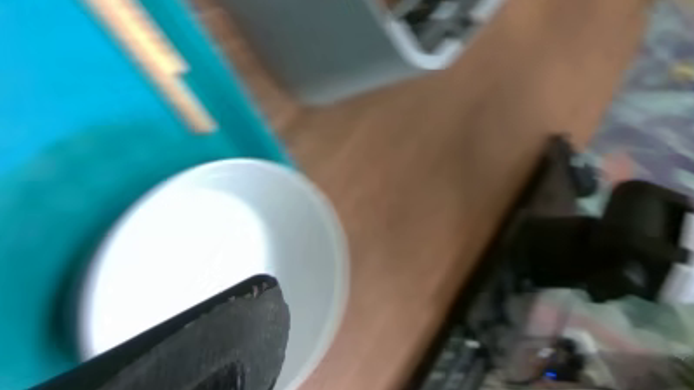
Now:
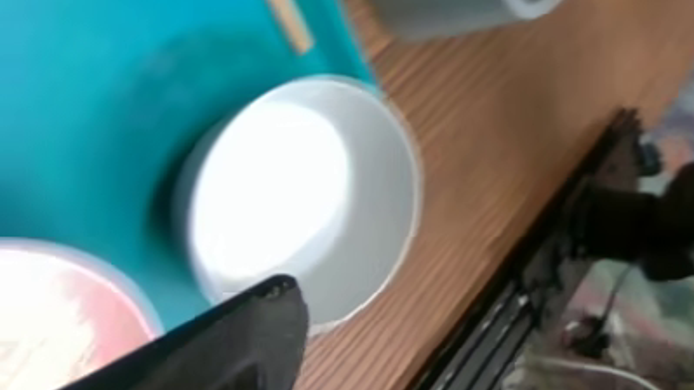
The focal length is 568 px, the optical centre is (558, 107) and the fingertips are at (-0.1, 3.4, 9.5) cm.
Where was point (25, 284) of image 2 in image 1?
out of view
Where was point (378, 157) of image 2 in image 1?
[294, 230]
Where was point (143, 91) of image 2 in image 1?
[28, 201]
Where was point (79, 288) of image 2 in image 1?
out of view
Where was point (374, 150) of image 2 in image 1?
[290, 223]
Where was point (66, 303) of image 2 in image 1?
out of view
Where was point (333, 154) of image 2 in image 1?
[246, 233]
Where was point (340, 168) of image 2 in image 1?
[255, 246]
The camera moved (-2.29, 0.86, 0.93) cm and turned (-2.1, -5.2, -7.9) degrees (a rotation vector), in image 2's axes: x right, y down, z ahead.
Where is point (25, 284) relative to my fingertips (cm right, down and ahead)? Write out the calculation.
Match in image 1: out of view, so can't triangulate
Depth ~ 20.2 cm
Right of the camera ~ -19.2 cm
Down from the camera ~ 6.4 cm
From the fingertips = (right, down, depth) - fingertips = (-19.2, 6.4, 20.2) - (-0.1, 3.4, 9.5) = (-19.1, 3.0, 10.7) cm
Between the fingers? no
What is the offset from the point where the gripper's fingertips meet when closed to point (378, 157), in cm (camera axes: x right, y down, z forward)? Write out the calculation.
Match in image 1: (294, 230)
Lens distortion: small
Without the rotation = (294, 230) rotated by (2.1, 5.2, 7.9) degrees = (343, 172)
Shift in x = 343 - 378 = -35 px
Pixels from centre = 343 - 558 = -215 px
Depth = (focal length * move right - pixels from centre * move ahead) / shift = (568 * (-2.29) - (-215) * 0.93) / (-35) = (-1300.72 - (-199.95)) / (-35) = -1100.77 / (-35) = 31.5 cm
Right of the camera = (x - centre x) * depth / focal length = (378 - 558) * 31.5 / 568 = -10.0 cm
Down from the camera = (y - centre y) * depth / focal length = (157 - 107) * 31.5 / 568 = 2.8 cm
From the fingertips = (right, down, depth) - fingertips = (-10.0, 2.8, 31.5) - (-0.1, 3.4, 9.5) = (-9.9, -0.6, 22.0) cm
Between the fingers? no
